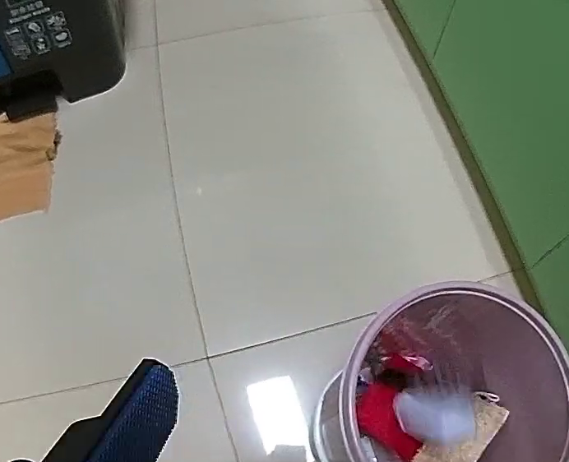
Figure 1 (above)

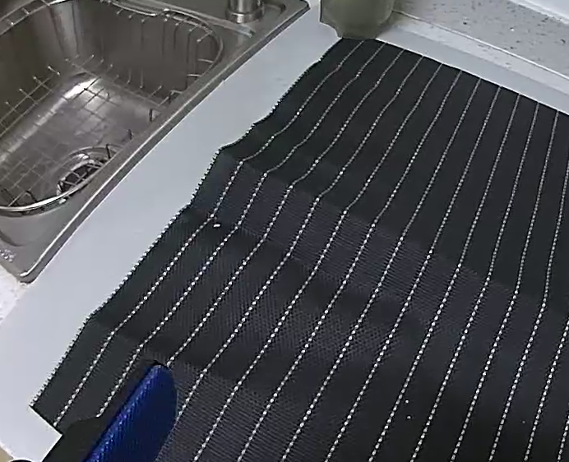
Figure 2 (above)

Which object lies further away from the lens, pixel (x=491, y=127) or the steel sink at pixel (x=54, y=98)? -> steel sink at pixel (x=54, y=98)
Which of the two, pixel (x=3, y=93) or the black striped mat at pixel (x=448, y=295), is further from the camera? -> pixel (x=3, y=93)
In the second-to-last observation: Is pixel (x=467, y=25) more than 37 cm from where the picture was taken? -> Yes
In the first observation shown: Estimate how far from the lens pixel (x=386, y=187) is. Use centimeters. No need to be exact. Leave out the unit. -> 76
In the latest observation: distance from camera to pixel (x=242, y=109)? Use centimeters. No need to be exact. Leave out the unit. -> 41
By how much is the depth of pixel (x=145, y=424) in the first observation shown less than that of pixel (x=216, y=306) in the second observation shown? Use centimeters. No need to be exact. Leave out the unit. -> 20
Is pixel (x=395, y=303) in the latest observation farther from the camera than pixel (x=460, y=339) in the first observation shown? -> No
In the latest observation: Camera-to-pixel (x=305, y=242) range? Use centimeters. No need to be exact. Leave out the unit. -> 32
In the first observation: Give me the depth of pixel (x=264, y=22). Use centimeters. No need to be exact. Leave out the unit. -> 91
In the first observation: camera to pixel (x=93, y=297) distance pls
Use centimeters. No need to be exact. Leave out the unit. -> 69
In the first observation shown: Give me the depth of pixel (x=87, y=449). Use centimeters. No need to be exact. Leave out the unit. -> 8
